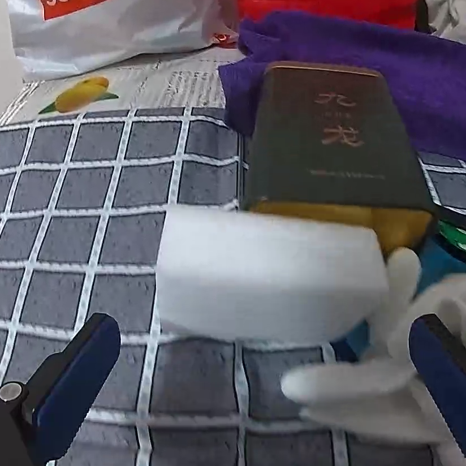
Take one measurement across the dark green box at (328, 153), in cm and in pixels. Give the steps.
Physical size ≈ 7.9 cm
Edge pixels: (250, 138), (423, 172)
Size in pixels = sqrt((423 - 250)^2 + (172 - 138)^2) = 176 px
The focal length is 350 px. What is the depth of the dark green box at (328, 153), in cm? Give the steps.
Distance = focal length * physical size / size in pixels = 350 * 7.9 / 176 = 15.7 cm
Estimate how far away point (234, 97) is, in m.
0.21
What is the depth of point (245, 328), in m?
0.13
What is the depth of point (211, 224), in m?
0.11
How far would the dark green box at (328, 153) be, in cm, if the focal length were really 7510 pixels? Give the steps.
Distance = focal length * physical size / size in pixels = 7510 * 7.9 / 176 = 337.1 cm
